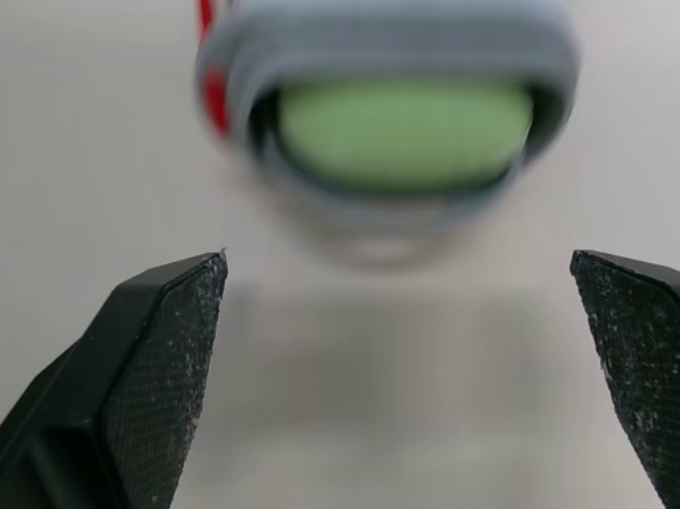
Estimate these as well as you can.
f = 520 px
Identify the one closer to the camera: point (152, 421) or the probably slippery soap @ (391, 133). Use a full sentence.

Between point (152, 421) and the probably slippery soap @ (391, 133), the one that comes first in depth is point (152, 421).

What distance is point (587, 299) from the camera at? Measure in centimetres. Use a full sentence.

From the lens, point (587, 299) is about 9.8 centimetres away.

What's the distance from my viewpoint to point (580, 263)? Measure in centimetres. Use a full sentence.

The camera sees point (580, 263) at a depth of 10.0 centimetres.

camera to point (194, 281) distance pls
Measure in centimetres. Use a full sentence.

Relative to the camera, point (194, 281) sits at a depth of 8.6 centimetres.

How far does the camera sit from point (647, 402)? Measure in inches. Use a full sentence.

Point (647, 402) has a depth from the camera of 3.1 inches.

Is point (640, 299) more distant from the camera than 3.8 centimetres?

yes

